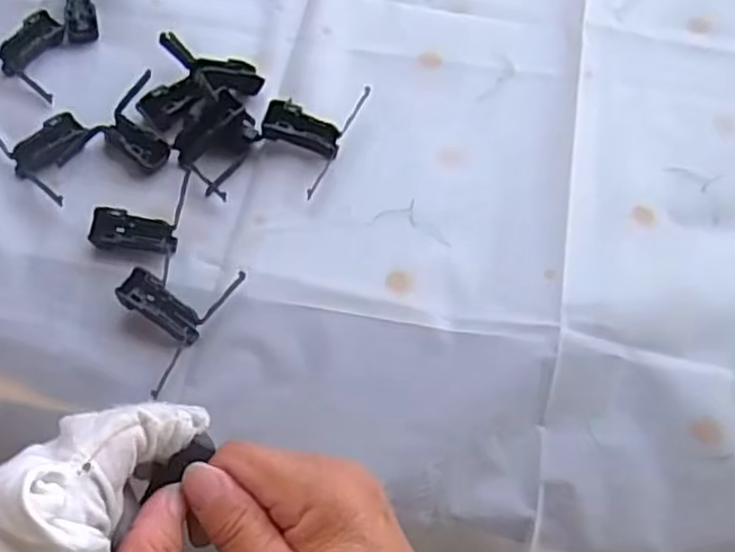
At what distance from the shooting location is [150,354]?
0.373m

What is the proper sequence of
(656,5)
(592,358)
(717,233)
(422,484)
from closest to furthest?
(422,484) < (592,358) < (717,233) < (656,5)

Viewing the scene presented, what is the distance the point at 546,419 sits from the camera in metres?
0.389

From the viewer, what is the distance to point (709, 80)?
541mm

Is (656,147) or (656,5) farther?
(656,5)

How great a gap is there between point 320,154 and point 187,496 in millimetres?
260

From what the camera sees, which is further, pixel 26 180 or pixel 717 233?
pixel 717 233

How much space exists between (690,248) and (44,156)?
373 millimetres

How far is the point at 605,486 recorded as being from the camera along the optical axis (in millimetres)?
373

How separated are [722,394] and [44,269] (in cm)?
36.3

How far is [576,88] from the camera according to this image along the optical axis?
1.679 feet

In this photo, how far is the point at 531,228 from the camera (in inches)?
17.76

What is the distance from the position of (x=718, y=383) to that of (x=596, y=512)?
0.100 metres

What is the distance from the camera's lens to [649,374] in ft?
1.348

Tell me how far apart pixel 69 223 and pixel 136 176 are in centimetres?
5.2

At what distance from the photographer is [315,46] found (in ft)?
1.676

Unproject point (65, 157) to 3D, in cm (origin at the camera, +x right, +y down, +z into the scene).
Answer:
(-18.2, -7.1, 43.3)

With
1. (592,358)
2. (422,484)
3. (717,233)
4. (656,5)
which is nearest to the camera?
(422,484)

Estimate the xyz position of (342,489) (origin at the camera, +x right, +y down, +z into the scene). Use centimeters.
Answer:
(-0.9, 7.3, 24.6)

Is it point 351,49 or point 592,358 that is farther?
point 351,49

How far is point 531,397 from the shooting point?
39.1 cm

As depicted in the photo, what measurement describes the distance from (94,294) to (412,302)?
17.6 cm

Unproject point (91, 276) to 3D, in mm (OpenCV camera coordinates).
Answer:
(-155, 0, 397)
